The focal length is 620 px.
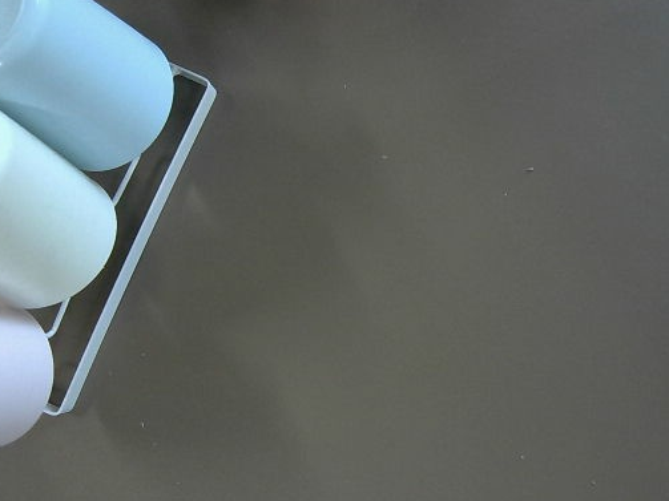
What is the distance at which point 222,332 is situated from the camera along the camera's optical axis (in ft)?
1.26

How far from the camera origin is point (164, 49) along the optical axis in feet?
1.35

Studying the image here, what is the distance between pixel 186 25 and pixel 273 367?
227 mm

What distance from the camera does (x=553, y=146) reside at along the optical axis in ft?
1.23

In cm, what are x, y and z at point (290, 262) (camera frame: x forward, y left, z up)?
(38.6, 2.7, -0.8)

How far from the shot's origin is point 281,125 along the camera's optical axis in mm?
397

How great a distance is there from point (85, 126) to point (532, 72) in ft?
0.85

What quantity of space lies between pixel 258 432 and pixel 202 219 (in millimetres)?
136

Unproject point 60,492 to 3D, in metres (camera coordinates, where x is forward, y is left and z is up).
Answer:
(0.385, 0.169, -0.150)

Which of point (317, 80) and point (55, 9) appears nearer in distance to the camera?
point (55, 9)

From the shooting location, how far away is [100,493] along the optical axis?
382 mm

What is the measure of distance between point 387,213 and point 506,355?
0.368 feet

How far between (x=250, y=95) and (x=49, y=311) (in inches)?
7.33

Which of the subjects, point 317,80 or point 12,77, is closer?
point 12,77

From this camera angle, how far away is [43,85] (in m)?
0.27

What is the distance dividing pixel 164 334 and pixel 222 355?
0.130 feet

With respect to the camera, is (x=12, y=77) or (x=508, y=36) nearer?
(x=12, y=77)

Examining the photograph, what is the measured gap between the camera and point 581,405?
356 mm

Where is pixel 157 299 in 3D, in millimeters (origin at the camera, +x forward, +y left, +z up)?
(392, 110, -31)

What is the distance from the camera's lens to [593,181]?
371 mm

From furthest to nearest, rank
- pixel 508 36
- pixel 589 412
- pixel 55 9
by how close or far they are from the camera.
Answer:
pixel 508 36 → pixel 589 412 → pixel 55 9

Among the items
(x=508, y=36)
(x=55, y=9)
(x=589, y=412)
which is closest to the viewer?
(x=55, y=9)

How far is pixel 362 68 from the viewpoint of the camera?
15.56 inches
